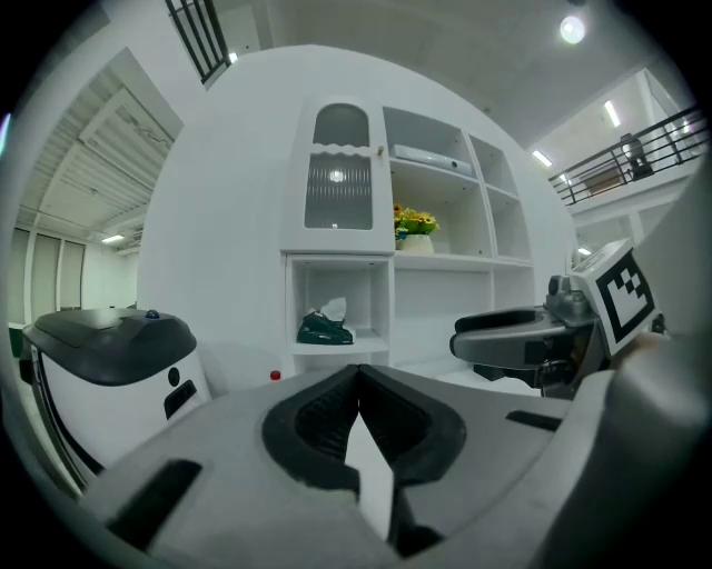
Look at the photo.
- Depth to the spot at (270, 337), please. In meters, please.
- 0.633 metres from the camera.
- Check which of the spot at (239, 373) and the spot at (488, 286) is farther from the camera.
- The spot at (488, 286), I'd say.
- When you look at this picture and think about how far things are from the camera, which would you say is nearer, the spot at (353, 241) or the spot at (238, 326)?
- It's the spot at (353, 241).
